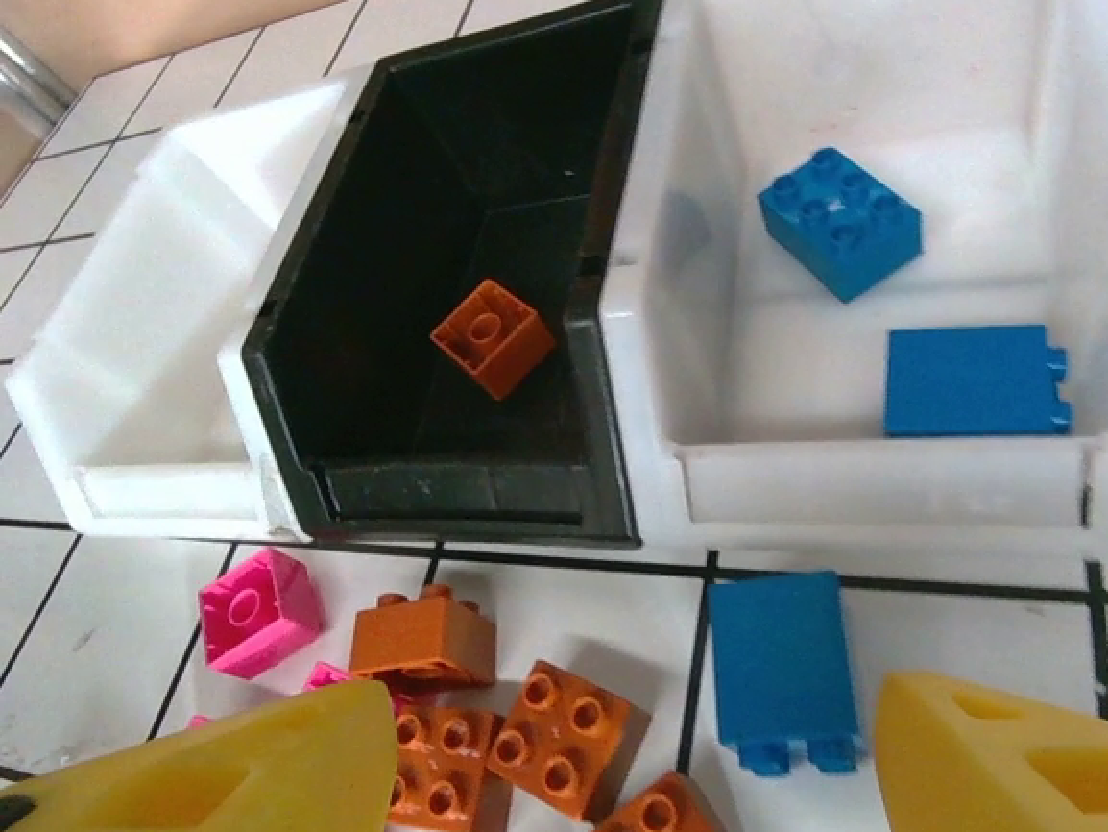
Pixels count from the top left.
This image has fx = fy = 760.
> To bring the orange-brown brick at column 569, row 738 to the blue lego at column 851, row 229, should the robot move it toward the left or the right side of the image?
right
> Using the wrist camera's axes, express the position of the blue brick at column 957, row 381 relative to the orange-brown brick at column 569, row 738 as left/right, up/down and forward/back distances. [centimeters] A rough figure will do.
right by 10 cm, then up by 9 cm, then back by 1 cm
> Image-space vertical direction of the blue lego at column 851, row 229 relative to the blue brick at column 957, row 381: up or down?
up
